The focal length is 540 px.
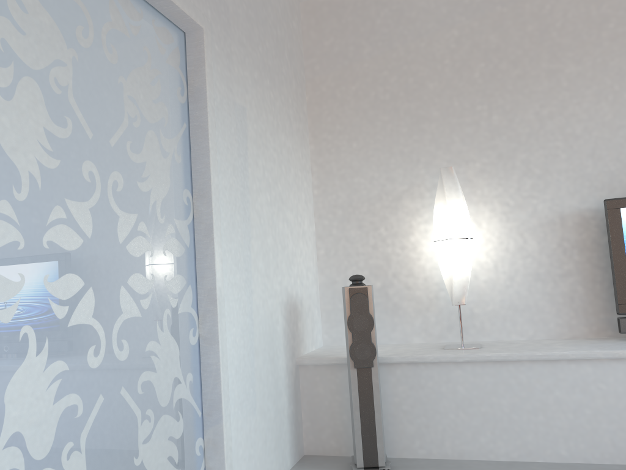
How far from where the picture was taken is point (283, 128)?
386 centimetres

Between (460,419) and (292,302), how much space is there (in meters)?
1.31

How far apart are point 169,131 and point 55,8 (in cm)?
76

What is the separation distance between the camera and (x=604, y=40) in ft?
12.6

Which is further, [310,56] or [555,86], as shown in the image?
[310,56]

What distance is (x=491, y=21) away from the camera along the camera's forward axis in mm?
4073

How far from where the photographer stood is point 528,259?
12.7 feet

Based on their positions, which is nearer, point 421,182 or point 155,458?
point 155,458

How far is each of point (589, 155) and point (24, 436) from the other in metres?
3.74

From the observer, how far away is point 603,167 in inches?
149

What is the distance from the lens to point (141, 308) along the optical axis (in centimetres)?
223

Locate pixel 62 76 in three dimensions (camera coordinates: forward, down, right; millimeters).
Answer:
(1913, -558, -884)

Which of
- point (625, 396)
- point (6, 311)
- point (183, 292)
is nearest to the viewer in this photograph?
point (6, 311)

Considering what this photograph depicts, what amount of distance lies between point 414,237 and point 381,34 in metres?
1.64

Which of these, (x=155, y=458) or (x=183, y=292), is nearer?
(x=155, y=458)

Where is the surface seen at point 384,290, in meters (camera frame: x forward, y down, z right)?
(4.18, 0.43, 0.55)

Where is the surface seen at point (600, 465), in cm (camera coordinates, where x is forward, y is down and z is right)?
(311, 132, 165)

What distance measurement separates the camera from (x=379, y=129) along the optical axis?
4.28m

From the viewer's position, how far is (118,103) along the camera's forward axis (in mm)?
2204

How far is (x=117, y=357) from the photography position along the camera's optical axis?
2.06m

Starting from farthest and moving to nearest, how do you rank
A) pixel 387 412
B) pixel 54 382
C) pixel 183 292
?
pixel 387 412 → pixel 183 292 → pixel 54 382

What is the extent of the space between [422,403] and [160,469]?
1.80 meters

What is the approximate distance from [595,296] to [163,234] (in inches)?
116
